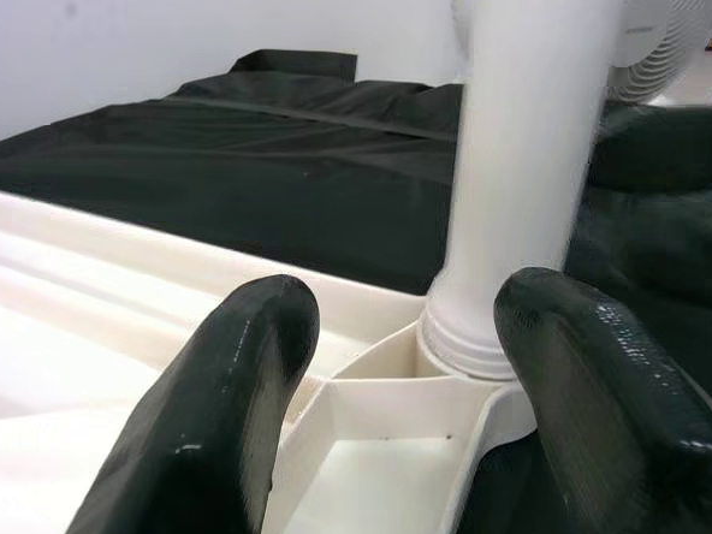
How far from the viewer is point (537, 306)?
0.082m

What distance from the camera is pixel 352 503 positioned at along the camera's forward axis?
15.3 cm

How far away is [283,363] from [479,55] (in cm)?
8.9

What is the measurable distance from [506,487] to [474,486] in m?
0.010

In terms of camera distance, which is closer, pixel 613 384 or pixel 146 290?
pixel 613 384

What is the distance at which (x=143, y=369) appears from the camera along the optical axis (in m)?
0.195

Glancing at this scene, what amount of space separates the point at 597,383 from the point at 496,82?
3.15 inches

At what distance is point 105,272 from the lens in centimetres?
25.3

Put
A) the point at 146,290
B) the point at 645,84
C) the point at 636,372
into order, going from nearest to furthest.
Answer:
the point at 636,372 → the point at 146,290 → the point at 645,84

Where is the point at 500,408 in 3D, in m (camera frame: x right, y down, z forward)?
(0.045, 0.044, 0.152)

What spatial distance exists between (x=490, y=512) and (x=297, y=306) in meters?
0.102

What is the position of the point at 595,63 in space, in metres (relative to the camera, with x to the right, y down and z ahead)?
(0.056, -0.047, 0.110)

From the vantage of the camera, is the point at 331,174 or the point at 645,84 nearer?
the point at 331,174

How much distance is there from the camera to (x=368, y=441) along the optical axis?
170 mm

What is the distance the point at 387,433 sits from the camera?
168mm

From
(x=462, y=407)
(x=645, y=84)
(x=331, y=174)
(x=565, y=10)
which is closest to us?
(x=565, y=10)

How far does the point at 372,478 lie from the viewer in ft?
0.522

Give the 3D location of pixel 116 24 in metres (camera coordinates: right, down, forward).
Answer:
(-0.266, -0.269, 0.536)

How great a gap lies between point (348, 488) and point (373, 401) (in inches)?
1.12

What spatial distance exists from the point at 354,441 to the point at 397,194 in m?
0.191

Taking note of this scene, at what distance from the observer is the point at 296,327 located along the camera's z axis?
0.092m

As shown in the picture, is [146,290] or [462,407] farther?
[146,290]

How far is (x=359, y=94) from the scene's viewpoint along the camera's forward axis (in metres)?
0.519
